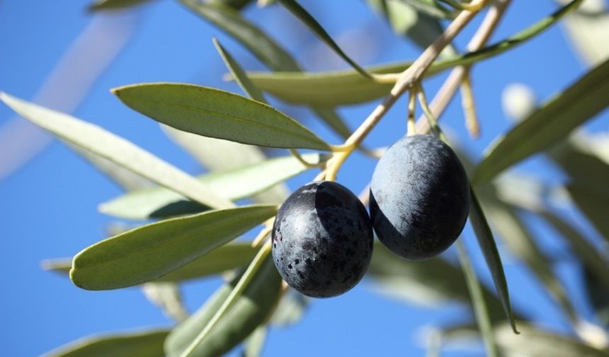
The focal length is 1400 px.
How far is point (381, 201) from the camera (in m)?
0.202
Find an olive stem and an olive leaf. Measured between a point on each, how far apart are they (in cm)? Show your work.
Olive stem: at (469, 105), depth ≈ 24.9 cm
Olive leaf: at (215, 181), depth ≈ 25.1 cm
Offset across the image ≈ 4.7 cm
Depth offset = 25.1 − 24.9 = 0.2 cm
Straight-line distance = √(offset across the image² + depth offset²) = √(4.7² + 0.2²) = 4.7 cm
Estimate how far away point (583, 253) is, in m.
0.334
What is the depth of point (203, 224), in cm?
21.2
